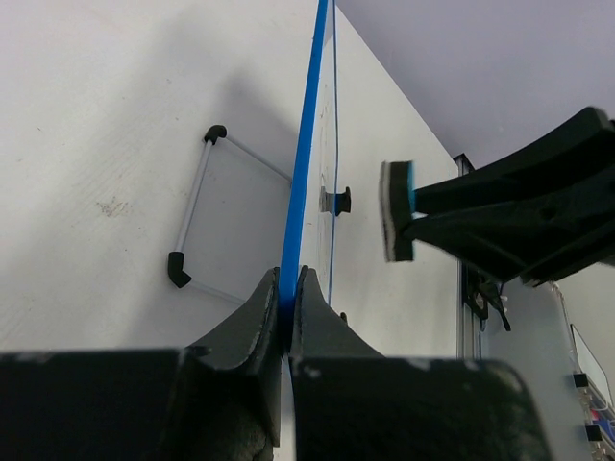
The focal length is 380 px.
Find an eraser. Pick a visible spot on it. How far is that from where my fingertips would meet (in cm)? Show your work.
Where the fingertips would meet: at (292, 278), depth: about 14.9 cm
Eraser: at (396, 209), depth: about 23.5 cm
Forward = object depth - fingertip depth = 23.5 - 14.9 = 8.6 cm
Right of the fingertips: about 6.1 cm
Down from the fingertips: about -3.3 cm
Distance = sqrt(forward^2 + right^2 + down^2) = sqrt(8.6^2 + 6.1^2 + (-3.3)^2) = 11.0 cm
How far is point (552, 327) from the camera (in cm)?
90.5
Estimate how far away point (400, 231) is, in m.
0.246
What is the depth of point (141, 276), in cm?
24.9
